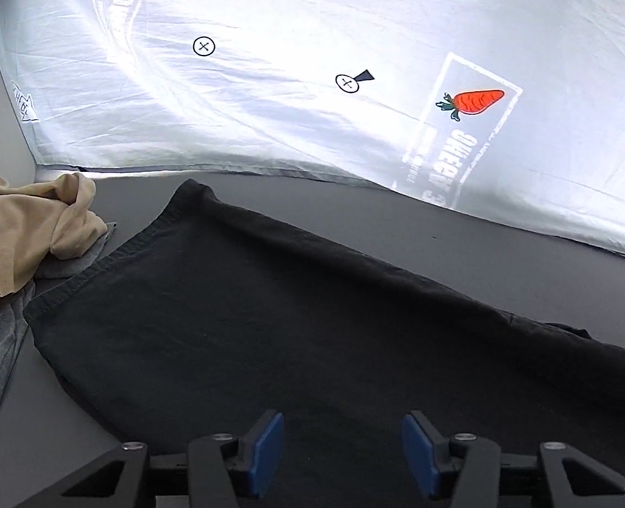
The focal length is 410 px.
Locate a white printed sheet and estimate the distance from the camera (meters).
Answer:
[399,34], 0.384 meters

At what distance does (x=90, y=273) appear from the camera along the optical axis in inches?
14.44

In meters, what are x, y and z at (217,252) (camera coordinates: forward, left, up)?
(0.389, 0.091, 0.003)

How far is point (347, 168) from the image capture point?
530 millimetres

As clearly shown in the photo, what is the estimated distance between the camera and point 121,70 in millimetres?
525

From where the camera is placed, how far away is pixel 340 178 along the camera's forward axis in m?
0.552

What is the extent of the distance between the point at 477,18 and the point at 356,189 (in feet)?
0.910

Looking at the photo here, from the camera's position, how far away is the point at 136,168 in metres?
0.607

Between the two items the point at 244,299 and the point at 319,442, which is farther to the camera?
the point at 244,299

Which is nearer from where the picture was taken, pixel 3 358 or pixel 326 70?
pixel 3 358

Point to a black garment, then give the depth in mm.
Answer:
[289,319], 335 mm

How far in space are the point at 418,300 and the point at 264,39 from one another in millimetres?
352

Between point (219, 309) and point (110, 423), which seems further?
point (219, 309)

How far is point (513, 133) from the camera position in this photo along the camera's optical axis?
0.406m

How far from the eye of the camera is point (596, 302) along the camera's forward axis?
0.387 metres

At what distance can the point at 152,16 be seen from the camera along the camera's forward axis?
0.458 m

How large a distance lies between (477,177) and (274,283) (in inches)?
11.16

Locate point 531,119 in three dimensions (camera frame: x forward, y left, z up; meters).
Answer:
(0.385, -0.231, 0.156)

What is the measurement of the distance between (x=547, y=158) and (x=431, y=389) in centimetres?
30.8
